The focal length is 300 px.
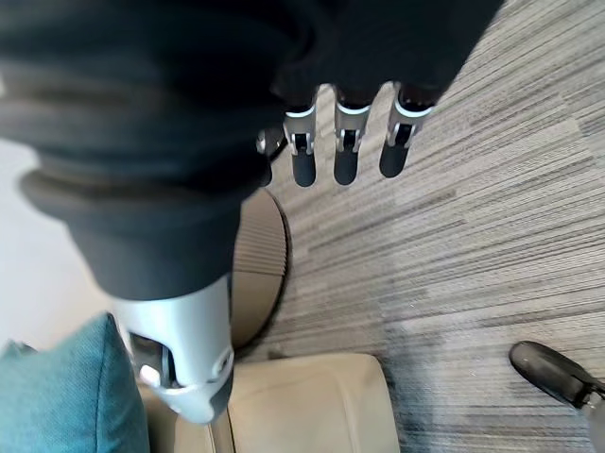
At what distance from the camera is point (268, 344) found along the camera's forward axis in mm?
907

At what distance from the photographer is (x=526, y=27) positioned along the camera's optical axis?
23.18 inches

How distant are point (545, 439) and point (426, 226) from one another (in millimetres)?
419

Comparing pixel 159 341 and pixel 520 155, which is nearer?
pixel 159 341

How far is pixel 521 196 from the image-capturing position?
556 millimetres

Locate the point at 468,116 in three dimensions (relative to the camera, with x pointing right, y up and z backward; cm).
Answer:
(38.1, 26.4, -63.6)

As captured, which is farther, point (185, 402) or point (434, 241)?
point (434, 241)

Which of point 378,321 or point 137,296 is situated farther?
point 378,321

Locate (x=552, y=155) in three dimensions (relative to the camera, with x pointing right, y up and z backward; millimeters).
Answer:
(473, 153, -534)

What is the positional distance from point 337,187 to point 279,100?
786 mm

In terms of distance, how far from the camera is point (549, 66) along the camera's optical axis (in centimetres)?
55.5

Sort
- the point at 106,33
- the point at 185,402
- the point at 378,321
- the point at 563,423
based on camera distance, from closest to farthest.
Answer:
the point at 106,33 → the point at 185,402 → the point at 563,423 → the point at 378,321

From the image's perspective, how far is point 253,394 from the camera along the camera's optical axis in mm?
423

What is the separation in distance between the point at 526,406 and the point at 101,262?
0.696m

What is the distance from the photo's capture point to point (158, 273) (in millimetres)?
66

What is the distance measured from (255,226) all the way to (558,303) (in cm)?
67.2

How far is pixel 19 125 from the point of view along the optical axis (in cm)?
5.1

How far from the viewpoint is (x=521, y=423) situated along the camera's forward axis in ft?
1.687

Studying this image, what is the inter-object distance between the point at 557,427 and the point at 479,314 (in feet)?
0.669

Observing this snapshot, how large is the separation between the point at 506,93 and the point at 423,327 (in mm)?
501

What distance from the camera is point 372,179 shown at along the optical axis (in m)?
0.758

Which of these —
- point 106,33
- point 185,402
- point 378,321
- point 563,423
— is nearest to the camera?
point 106,33

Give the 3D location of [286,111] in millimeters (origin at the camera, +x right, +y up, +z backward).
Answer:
(0, 30, -70)
